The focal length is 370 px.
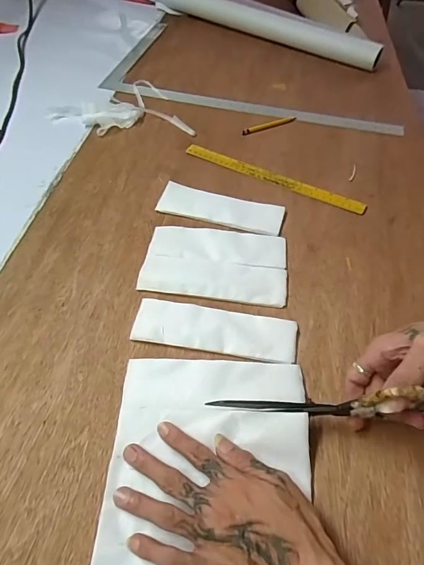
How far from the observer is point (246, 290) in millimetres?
456

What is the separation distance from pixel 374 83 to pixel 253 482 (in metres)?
0.82

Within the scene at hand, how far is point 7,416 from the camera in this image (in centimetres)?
36.5

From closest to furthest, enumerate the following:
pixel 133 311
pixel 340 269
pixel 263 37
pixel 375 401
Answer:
pixel 375 401 < pixel 133 311 < pixel 340 269 < pixel 263 37

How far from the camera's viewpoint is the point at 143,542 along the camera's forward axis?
11.60 inches

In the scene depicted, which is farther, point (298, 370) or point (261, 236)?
point (261, 236)

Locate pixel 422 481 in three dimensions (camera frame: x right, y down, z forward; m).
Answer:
(0.196, 0.185, 0.340)

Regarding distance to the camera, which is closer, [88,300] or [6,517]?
[6,517]

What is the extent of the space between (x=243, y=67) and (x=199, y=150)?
34.6cm

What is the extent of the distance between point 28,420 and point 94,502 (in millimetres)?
104

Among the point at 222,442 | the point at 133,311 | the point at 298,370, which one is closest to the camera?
the point at 222,442

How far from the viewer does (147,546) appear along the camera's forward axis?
293 millimetres

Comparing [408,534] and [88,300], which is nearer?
[408,534]

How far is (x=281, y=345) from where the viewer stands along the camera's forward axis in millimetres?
414

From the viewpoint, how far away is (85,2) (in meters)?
1.15

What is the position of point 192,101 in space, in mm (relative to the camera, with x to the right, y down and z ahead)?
(-39, -366, 738)

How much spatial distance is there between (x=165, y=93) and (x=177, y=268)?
466 mm

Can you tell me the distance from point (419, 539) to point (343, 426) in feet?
0.34

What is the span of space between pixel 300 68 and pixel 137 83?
363 millimetres

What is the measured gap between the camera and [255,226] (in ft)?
1.72

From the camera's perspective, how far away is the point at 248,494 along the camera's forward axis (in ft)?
0.97

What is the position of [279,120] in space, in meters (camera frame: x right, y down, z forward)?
(0.128, -0.309, 0.697)

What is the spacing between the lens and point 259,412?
13.90 inches
